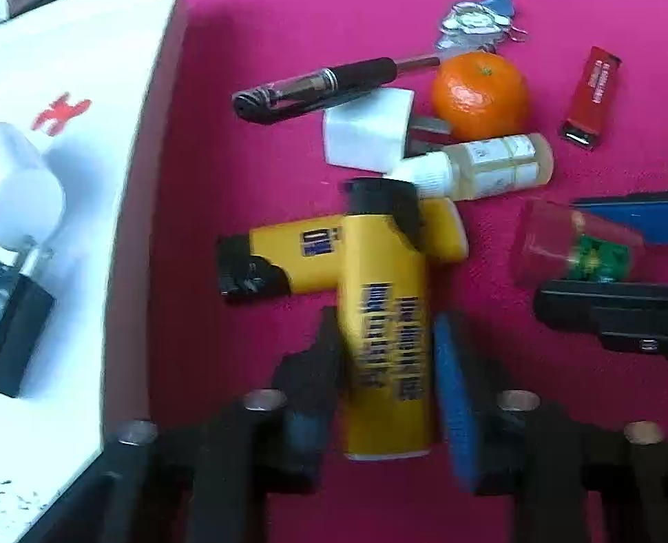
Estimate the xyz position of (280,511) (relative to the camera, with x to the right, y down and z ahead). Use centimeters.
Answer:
(-1.7, 6.8, 10.6)

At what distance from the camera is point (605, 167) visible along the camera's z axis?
6.04 inches

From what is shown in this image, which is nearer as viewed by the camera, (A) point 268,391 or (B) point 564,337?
(A) point 268,391

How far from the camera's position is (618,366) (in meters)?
0.116

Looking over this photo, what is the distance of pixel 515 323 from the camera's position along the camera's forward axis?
0.416ft

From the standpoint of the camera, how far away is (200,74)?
19.3 cm

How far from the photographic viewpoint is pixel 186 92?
0.610 ft

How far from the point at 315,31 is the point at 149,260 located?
152mm

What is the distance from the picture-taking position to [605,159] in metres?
0.155

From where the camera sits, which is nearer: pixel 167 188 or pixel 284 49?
pixel 167 188

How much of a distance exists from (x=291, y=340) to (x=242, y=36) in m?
0.173

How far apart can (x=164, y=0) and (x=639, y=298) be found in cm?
26.5

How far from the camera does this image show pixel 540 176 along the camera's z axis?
137 millimetres

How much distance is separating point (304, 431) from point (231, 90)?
16.2cm

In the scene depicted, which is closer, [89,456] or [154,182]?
[89,456]

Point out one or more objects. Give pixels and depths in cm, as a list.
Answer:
- white tray (69, 198): 15.7 cm
- yellow lighter (385, 322): 10.9 cm

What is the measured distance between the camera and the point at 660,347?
0.085 meters

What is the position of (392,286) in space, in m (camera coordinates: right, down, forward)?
(0.015, 0.004, 0.112)
